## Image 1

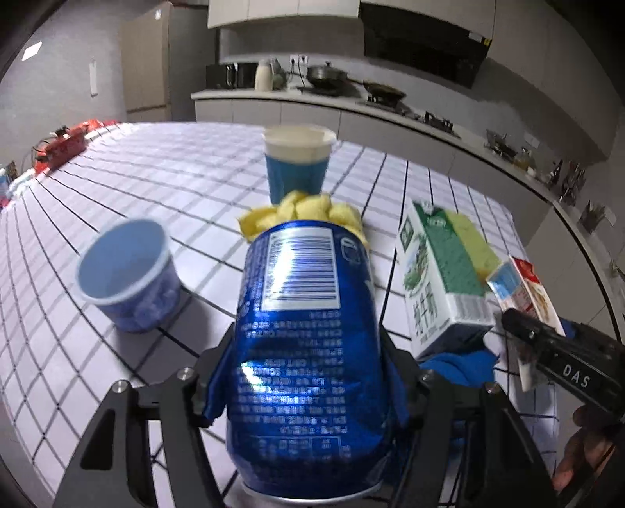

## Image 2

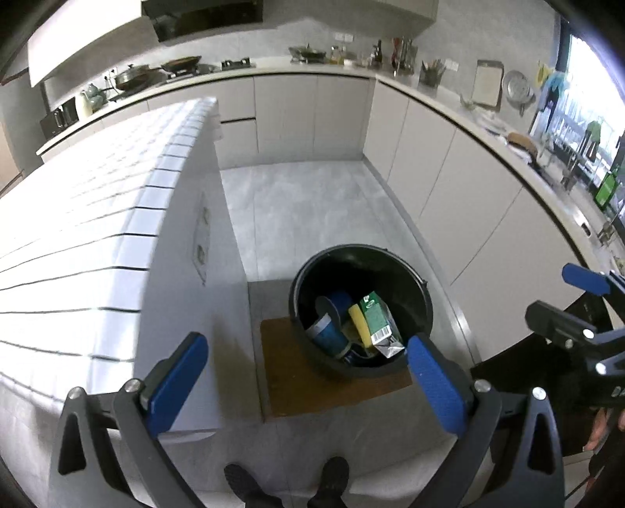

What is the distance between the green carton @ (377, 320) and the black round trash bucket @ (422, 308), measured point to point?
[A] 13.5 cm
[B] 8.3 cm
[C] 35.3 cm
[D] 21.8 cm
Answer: [B]
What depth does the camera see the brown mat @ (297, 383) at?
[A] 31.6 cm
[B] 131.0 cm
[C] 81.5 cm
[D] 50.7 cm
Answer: [D]
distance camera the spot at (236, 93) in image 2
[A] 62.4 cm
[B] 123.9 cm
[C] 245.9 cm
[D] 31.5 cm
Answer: [B]
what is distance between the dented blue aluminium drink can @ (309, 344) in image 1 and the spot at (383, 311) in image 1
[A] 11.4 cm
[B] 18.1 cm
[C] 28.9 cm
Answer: [A]
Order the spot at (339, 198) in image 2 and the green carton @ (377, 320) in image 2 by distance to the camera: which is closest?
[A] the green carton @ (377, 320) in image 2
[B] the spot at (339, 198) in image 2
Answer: [A]
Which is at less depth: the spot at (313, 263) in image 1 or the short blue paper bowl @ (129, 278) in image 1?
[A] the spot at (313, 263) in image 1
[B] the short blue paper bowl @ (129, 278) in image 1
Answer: [A]
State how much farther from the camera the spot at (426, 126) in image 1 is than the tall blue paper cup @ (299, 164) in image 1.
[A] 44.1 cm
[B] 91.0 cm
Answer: [B]
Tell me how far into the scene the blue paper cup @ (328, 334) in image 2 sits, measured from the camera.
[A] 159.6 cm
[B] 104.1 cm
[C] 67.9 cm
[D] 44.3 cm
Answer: [D]
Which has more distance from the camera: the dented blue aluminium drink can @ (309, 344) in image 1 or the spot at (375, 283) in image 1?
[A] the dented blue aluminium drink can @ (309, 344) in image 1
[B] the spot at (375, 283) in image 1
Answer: [B]
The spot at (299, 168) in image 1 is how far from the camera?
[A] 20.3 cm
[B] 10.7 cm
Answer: [A]
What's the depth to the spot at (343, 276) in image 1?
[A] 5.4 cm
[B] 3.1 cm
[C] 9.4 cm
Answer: [C]
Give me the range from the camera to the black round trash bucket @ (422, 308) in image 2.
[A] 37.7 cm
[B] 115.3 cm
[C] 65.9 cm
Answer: [A]
